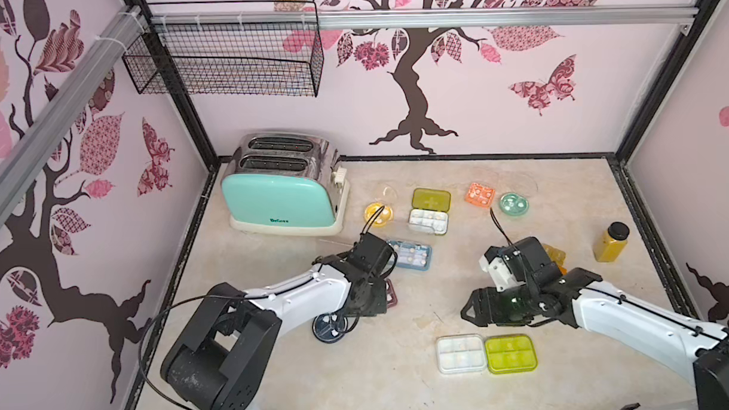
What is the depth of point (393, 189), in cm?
117.8
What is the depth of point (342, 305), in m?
0.657
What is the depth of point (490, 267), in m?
0.823
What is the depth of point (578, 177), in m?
1.200
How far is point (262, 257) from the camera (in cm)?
103.8
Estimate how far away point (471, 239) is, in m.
1.066
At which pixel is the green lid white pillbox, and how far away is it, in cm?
(503, 354), 86.8 cm
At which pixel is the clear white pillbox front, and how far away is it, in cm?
(456, 353), 87.2 cm
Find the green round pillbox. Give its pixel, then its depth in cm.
(512, 204), 112.7 cm
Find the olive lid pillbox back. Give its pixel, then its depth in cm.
(429, 213), 110.5 cm
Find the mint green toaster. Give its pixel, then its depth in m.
(286, 184), 0.975 m
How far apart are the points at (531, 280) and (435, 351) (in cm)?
29.3
